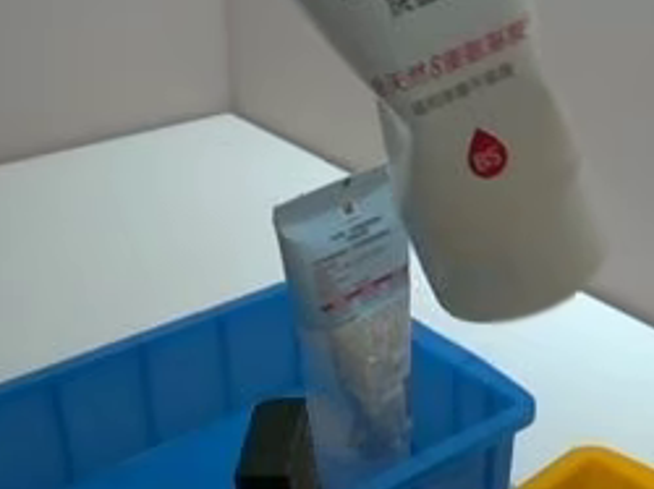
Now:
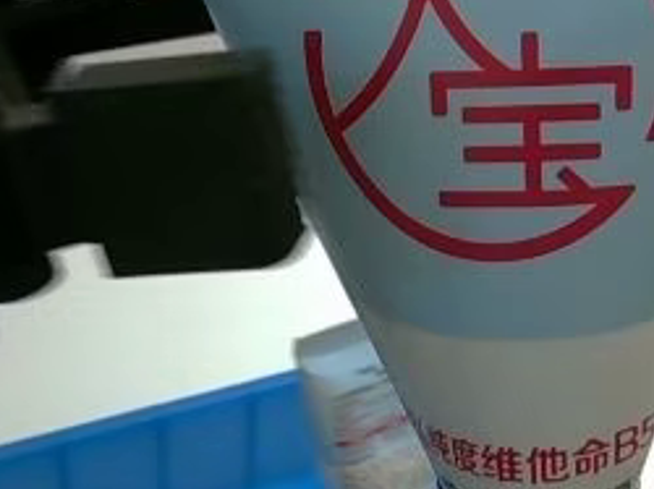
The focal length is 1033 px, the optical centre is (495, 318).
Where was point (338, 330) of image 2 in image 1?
[310, 203]
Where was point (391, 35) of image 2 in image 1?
out of view
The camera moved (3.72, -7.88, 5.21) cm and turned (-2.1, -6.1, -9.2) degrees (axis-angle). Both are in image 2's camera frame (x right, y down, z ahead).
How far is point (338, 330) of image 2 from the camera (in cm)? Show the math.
In image 1: (310, 203)
Lens distortion: small
With the camera's turn undone = (310, 203) rotated by (2.1, 6.1, 9.2) degrees = (444, 147)
Parallax in y = 147 − 330 = -183 px
Pixels from centre = 147 − 318 = -171 px
Depth = (focal length × move down − pixels from centre × move ahead) / parallax = (1033 × (-7.88) − (-171) × 5.21) / (-183) = (-8140.04 − (-890.91)) / (-183) = -7249.13 / (-183) = 39.6 cm
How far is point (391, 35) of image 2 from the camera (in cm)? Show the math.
In image 1: out of view, so can't triangulate
Depth by eye ≈ 9.3 cm
